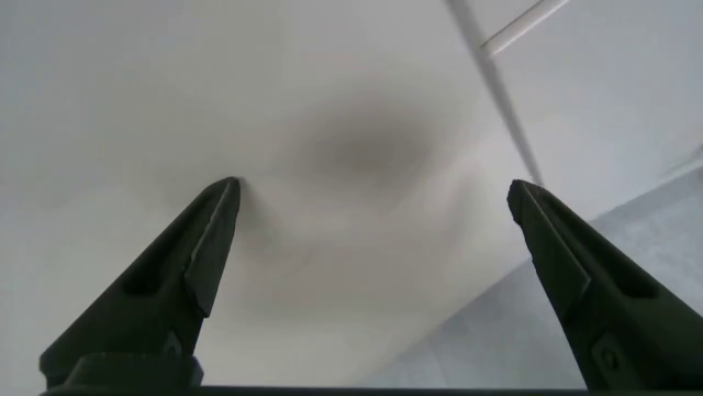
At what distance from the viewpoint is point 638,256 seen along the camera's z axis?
1.708 feet

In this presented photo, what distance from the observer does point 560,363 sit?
53.6 cm

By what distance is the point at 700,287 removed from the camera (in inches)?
18.49

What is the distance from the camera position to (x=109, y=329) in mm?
73
